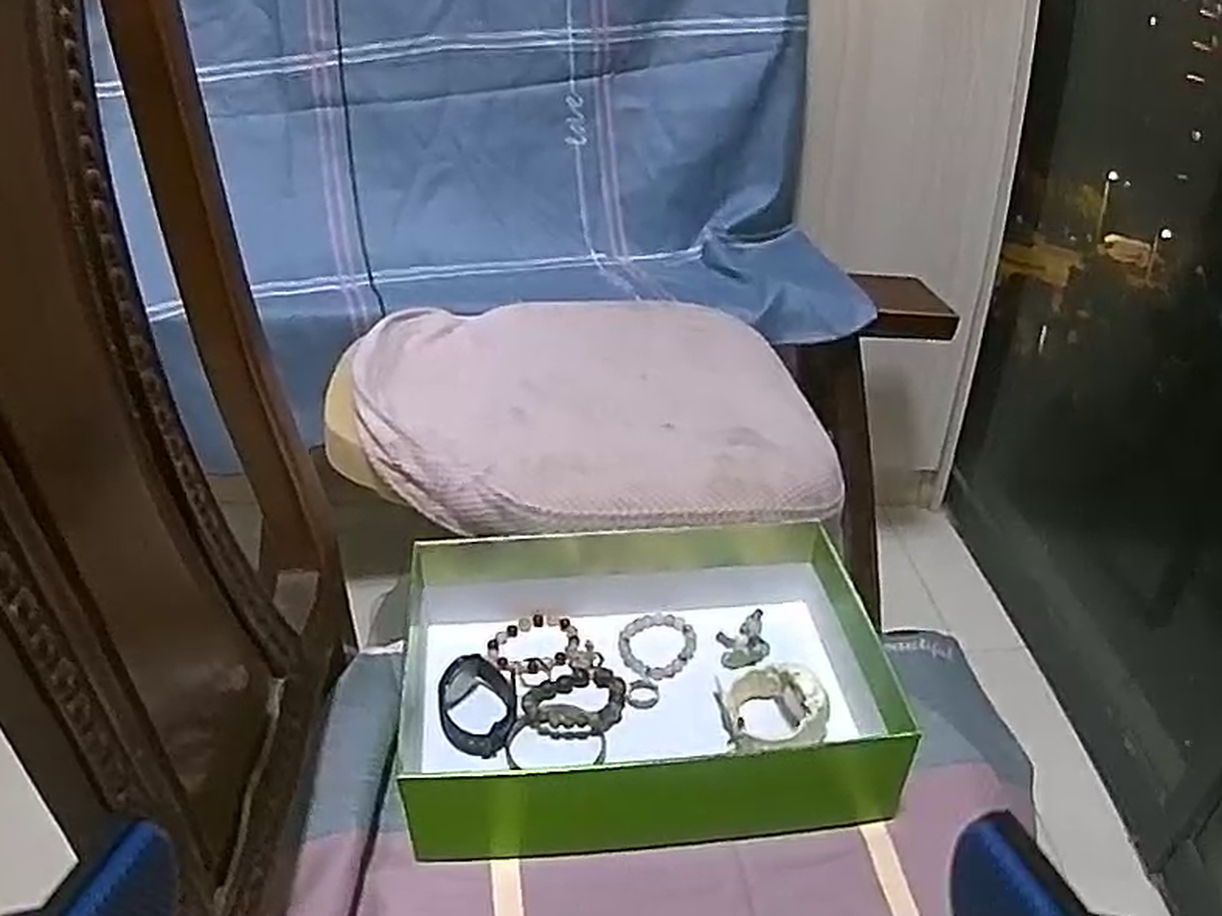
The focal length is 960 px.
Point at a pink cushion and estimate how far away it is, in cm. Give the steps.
Location: (528, 418)
Opposite edges: (358, 427), (808, 405)
Size in pixels = sqrt((808 - 358)**2 + (427 - 405)**2) = 451 px
Actual size ~ 37.6 cm
Distance from the camera = focal length * actual size / size in pixels = 960 * 37.6 / 451 = 80.0 cm
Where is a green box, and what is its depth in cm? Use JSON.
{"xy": [710, 791], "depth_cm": 47.9}
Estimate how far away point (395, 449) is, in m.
0.702
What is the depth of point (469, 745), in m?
0.559
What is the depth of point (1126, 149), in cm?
100.5
